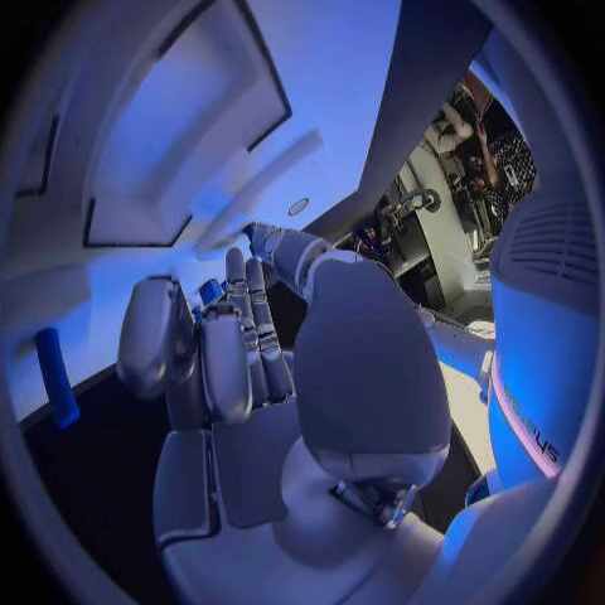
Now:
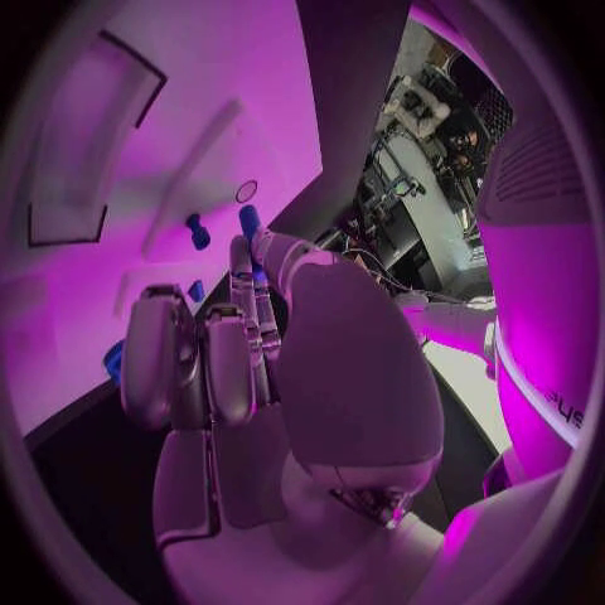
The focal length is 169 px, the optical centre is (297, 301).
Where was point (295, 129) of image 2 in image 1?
[351, 158]
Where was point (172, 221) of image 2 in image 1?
[229, 228]
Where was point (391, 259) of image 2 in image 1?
[400, 269]
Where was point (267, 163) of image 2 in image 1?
[321, 184]
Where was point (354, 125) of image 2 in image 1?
[396, 155]
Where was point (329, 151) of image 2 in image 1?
[369, 175]
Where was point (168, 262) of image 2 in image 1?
[211, 261]
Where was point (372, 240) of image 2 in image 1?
[387, 252]
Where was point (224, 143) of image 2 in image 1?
[297, 166]
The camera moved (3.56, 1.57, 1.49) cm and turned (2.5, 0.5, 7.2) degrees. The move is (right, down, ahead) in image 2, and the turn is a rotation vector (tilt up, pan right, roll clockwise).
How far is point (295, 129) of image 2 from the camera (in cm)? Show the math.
Match in image 1: (351, 158)
Lens distortion: too large to triangulate
Depth by eye ~ 11.4 cm
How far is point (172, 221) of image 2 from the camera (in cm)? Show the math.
Match in image 1: (229, 228)
Lens distortion: too large to triangulate
Depth by eye ~ 9.5 cm
